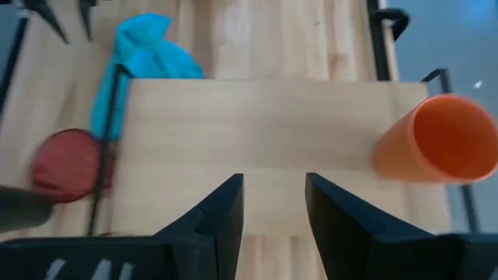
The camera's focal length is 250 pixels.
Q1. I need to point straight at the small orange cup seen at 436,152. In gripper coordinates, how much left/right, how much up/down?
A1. right 19.8 cm and down 5.6 cm

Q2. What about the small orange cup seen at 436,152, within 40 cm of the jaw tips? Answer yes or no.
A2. yes

